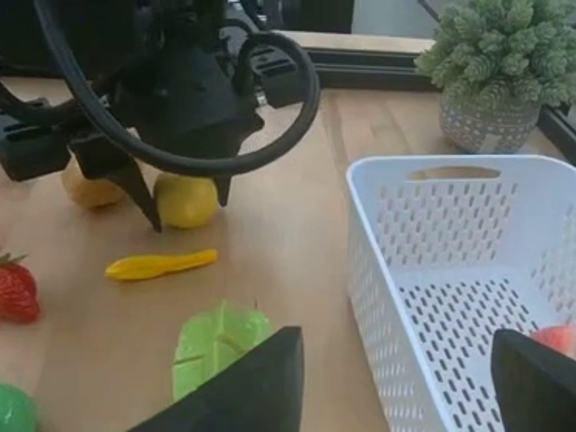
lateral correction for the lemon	Left 122 mm.
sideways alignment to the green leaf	Left 72 mm.
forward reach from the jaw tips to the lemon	243 mm.
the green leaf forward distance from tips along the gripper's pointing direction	116 mm.
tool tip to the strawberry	254 mm.
